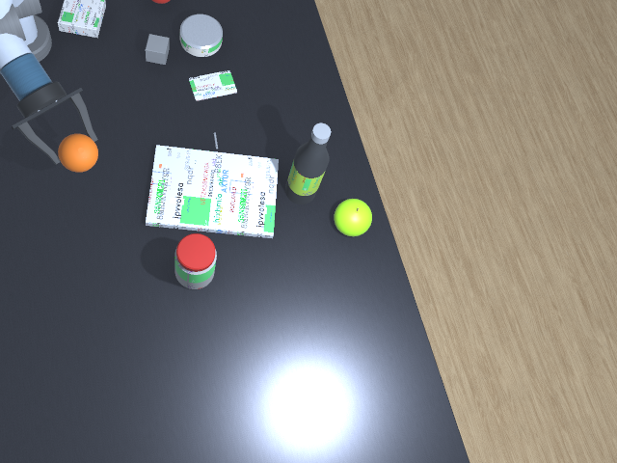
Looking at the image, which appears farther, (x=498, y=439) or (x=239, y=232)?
(x=498, y=439)

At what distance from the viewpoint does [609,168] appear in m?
2.683

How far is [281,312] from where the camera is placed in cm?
133.1

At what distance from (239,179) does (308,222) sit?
0.152m

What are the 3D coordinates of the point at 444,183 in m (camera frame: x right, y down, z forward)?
(0.469, -0.164, 2.546)

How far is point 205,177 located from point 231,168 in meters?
0.053

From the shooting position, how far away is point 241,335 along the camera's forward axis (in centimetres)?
130.3

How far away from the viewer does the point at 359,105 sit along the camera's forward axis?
2607mm

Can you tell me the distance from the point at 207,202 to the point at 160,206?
0.086 metres

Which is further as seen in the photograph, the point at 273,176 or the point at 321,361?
the point at 273,176

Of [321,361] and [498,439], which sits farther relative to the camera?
[498,439]

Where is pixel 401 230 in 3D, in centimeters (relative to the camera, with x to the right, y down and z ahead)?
(30.8, -0.5, 245.3)

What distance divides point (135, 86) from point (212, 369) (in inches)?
22.81

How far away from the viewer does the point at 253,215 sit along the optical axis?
1376 millimetres

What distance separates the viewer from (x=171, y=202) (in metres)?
1.359

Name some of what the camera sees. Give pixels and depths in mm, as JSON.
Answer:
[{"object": "jar", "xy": [195, 260], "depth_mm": 1227}, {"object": "can", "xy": [201, 35], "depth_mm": 1480}, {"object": "cube", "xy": [157, 49], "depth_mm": 1447}, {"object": "bottle", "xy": [308, 166], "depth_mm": 1280}]

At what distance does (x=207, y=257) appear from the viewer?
48.53 inches

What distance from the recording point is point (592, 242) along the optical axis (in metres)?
2.555
